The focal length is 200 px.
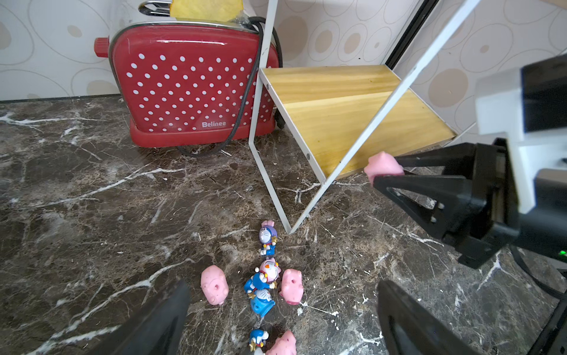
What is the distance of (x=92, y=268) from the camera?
0.858 feet

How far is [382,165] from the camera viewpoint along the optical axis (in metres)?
0.215

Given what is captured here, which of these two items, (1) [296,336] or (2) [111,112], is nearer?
(1) [296,336]

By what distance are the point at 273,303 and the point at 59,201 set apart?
342 millimetres

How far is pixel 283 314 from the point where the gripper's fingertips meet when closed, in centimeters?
23.3

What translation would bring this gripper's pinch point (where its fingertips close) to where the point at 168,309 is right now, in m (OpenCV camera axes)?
(-0.045, -0.001, -0.016)

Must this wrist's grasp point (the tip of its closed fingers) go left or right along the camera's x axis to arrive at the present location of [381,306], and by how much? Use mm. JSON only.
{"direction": "right", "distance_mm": 46}

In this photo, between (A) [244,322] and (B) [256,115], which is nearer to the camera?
(A) [244,322]

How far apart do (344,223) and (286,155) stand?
0.594 ft

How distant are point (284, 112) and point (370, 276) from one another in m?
0.296

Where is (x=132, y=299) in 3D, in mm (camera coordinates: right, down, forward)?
(-192, 147, 255)

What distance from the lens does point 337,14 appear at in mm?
537

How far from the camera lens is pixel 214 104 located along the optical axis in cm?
33.9

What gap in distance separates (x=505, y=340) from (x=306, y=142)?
1.572 feet

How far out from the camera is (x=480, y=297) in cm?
37.4

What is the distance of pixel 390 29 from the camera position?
64.8 centimetres

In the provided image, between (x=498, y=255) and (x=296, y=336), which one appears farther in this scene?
(x=498, y=255)

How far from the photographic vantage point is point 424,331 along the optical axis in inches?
2.54

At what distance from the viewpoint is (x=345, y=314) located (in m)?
0.305

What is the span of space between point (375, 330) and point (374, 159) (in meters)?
0.255

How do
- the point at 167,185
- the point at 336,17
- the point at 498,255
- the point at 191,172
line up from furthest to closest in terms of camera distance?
the point at 336,17 > the point at 498,255 > the point at 191,172 > the point at 167,185

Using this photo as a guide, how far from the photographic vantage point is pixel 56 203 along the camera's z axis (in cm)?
29.0

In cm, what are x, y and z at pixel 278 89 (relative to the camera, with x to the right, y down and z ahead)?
(-0.4, -11.9, 28.8)

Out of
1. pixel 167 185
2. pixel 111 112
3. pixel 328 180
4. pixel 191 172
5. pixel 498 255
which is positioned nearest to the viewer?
pixel 328 180

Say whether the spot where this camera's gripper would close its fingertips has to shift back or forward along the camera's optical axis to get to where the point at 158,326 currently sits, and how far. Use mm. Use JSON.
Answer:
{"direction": "back", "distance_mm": 22}

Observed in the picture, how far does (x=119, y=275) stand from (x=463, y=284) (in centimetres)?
58.2

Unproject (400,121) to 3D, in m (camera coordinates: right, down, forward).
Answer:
(0.192, -0.084, 0.321)
